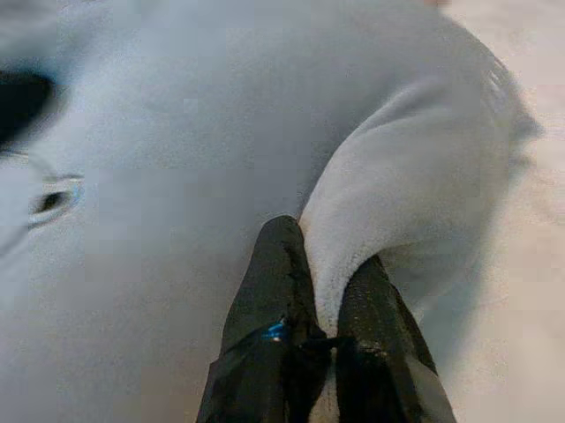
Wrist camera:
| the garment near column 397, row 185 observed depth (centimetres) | 8.9 |
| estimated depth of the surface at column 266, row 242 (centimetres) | 7.9 |
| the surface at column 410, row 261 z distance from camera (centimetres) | 9.5 |
